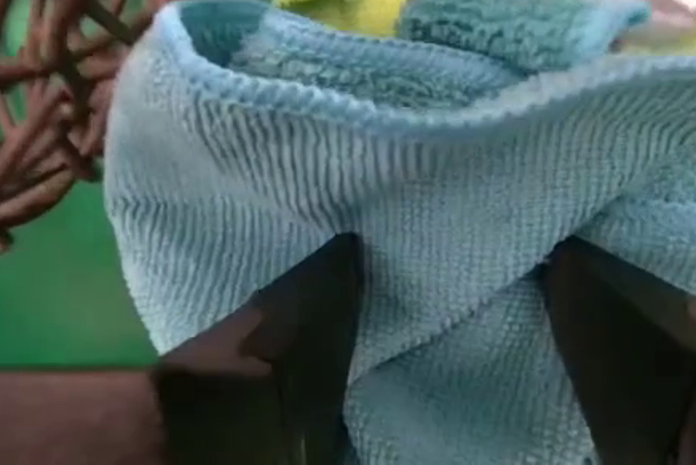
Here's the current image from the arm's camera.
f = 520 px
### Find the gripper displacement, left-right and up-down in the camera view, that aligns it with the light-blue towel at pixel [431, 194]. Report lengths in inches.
0.2 inches to the left, 0.8 inches up

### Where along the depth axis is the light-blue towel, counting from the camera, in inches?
about 3.7 inches

